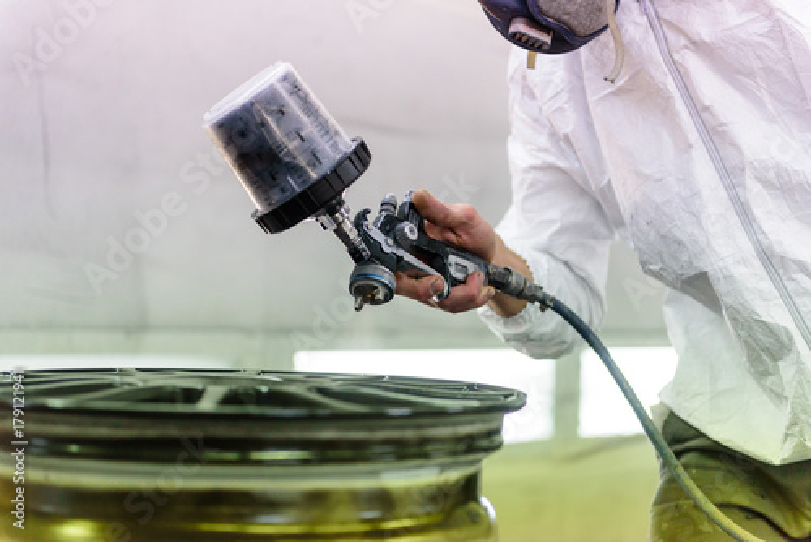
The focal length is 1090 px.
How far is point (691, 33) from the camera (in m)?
1.064
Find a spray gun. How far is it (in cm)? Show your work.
Location: (318, 184)
Endpoints: (221, 103), (536, 301)
Size in the image = sqrt((536 - 221)**2 + (301 - 103)**2) = 372 px
Physical size ~ 31.0 cm
Depth = focal length * physical size / size in the image = 1090 * 31.0 / 372 = 90.8 cm
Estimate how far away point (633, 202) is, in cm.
114.6
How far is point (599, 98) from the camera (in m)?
1.156
